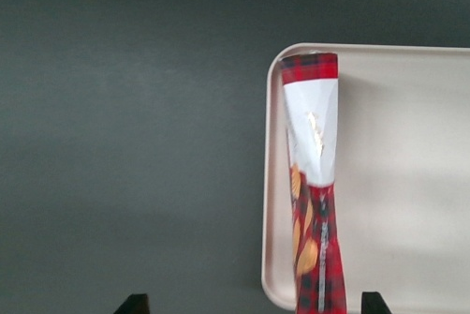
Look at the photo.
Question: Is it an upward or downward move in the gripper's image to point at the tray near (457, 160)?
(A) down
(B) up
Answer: (B)

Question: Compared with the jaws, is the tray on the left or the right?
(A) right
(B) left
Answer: (A)

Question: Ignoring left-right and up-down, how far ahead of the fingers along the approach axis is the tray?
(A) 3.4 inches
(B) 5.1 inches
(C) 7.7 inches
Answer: (C)

